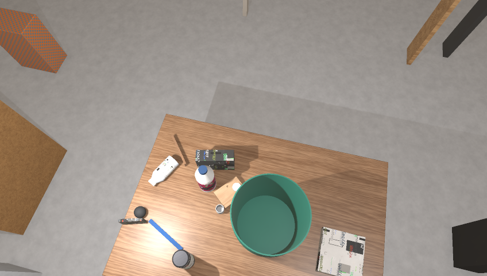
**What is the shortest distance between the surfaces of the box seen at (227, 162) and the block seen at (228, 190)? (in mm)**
About 34 mm.

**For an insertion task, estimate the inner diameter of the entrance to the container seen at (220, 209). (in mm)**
About 27 mm.

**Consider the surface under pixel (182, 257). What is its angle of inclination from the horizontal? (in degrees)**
About 0°.

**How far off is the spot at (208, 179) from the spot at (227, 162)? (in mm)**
About 107 mm.

